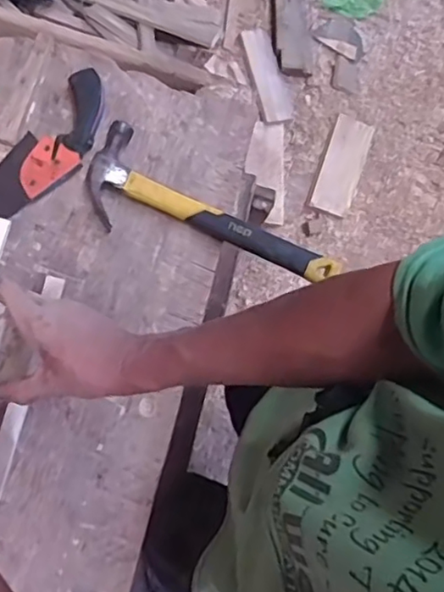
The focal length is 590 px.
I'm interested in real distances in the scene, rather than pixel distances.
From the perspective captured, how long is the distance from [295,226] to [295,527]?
1200 mm

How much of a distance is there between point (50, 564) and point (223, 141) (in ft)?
1.763

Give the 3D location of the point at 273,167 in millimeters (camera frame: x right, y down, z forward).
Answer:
(127, -331, 1486)

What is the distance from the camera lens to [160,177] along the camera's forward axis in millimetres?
746

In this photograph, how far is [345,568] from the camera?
12.11 inches

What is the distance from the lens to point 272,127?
149.3 centimetres

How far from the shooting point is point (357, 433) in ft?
1.278

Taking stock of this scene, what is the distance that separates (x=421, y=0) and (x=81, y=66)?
1.385 metres

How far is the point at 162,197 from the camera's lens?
0.722 meters

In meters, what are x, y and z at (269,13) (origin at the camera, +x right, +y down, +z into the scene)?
(0.125, -0.764, 1.541)

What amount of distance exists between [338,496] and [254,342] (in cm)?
13.8

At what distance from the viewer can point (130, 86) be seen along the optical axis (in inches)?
30.12

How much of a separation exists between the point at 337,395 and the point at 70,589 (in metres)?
0.386

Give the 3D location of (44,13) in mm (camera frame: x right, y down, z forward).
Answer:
(-452, -720, 1421)

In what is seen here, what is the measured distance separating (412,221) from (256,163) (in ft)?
1.464

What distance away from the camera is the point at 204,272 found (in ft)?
2.411

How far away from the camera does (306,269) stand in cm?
75.0

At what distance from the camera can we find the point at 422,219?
159.2 cm
